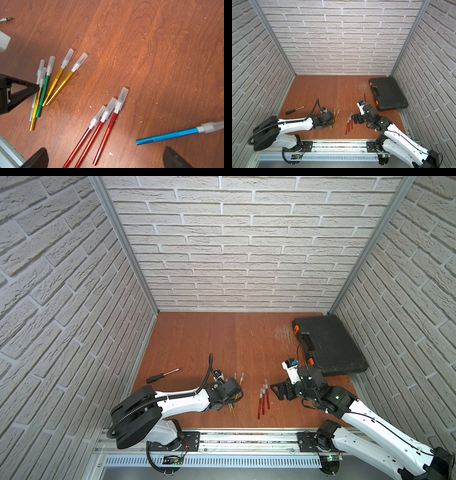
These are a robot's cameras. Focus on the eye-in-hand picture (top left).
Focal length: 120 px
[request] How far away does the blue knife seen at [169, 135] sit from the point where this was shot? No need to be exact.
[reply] Roughly 19 cm.
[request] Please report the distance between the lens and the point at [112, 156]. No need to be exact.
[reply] Roughly 21 cm.
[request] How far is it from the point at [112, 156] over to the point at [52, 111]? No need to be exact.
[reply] Roughly 15 cm.
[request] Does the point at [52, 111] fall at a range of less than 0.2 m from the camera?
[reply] No.
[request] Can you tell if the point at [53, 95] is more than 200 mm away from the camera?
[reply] Yes.
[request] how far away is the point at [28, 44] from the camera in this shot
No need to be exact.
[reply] Roughly 33 cm.
